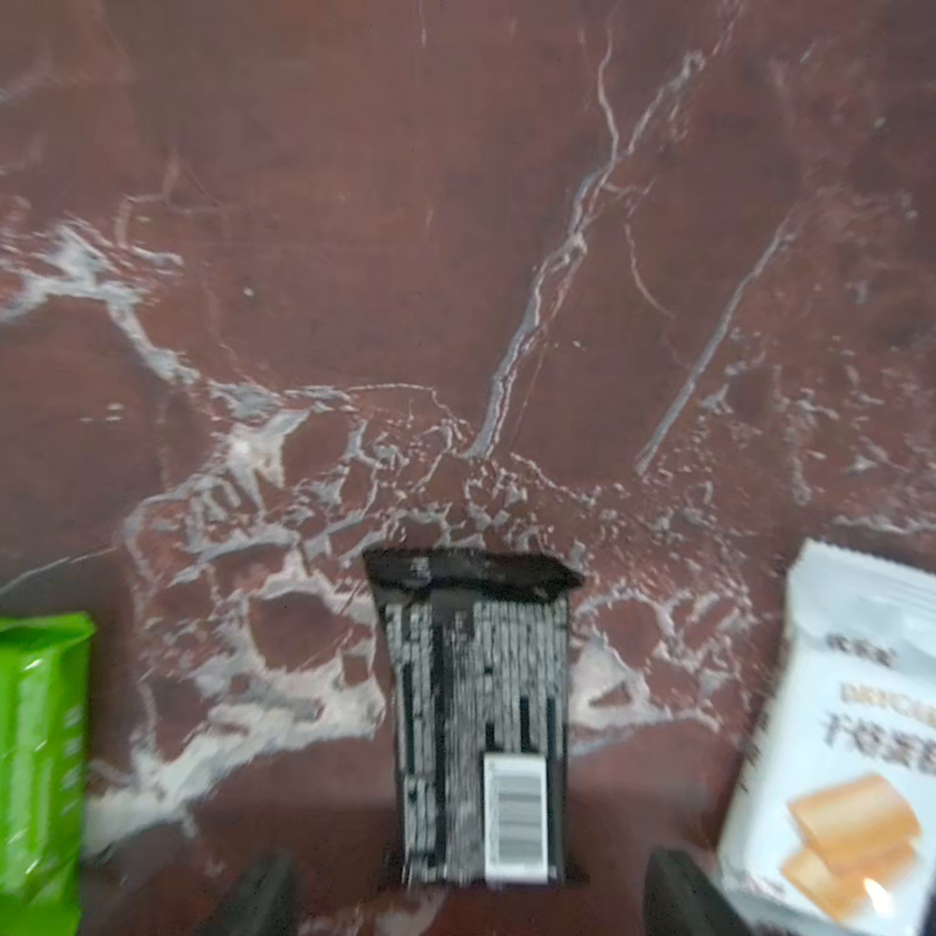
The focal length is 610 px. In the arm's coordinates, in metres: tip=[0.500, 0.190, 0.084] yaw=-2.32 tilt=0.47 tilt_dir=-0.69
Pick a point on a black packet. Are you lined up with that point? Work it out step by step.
Black packet: at (473, 608)
Going straight down, the gripper lands at: (477, 761)
Gap right in the picture ≈ -0.002 m
Gap up in the picture ≈ 0.034 m
Picture right, in the arm's axes = (cos(yaw), sin(yaw)) = (cos(-2.32), sin(-2.32)) = (-0.681, -0.732)
Picture up, in the arm's axes = (-sin(yaw), cos(yaw)) = (0.732, -0.681)
Move = gap right × picture right + gap up × picture up = -0.002 × (-0.681, -0.732) + 0.034 × (0.732, -0.681) = (0.026, -0.022) m
Target = tip + move = (0.500, 0.190) + (0.026, -0.022) = (0.526, 0.168) m
Distance to move = √(0.026² + (-0.022)²) = 0.034 m
Lined up (within 0.02 m)? 0.034 ≥ 0.02, so no
